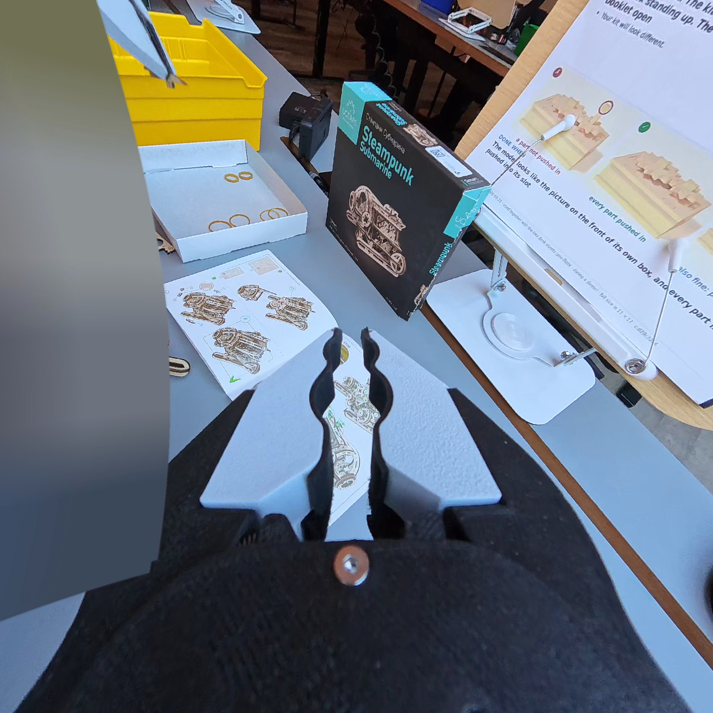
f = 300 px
(1) Estimate the camera's range to point [700, 575]. I need it in mm.
Solution: Looks like 301 mm.
(2) How far back from the lens is point [376, 128] in mm?
Solution: Approximately 294 mm.
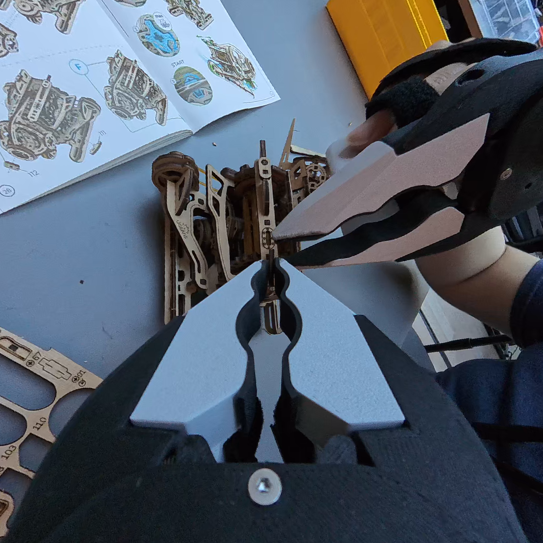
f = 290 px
(3) Estimate the camera's range to point [16, 396]. I need it in mm.
Solution: Looks like 135 mm.
(4) How far back from the lens is point [64, 406] in mm?
Solution: Approximately 145 mm.
